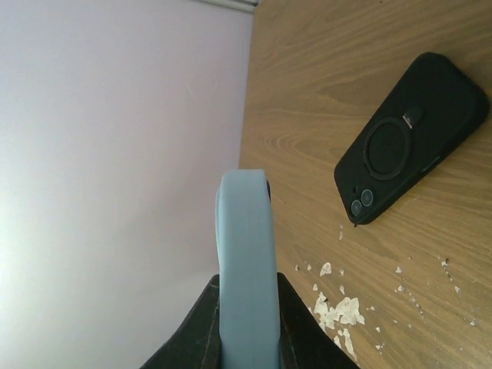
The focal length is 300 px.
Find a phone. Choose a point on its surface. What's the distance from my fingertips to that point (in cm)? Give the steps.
Where the fingertips would meet: at (248, 289), depth: about 9.6 cm
Phone: at (434, 107), depth: about 21.5 cm
Forward = object depth - fingertip depth = 21.5 - 9.6 = 11.9 cm
Right of the fingertips: about 13.5 cm
Down from the fingertips: about -9.0 cm
Straight-line distance = sqrt(forward^2 + right^2 + down^2) = sqrt(11.9^2 + 13.5^2 + (-9.0)^2) = 20.1 cm
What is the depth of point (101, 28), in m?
0.64
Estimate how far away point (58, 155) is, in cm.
66.6
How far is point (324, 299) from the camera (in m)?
0.36
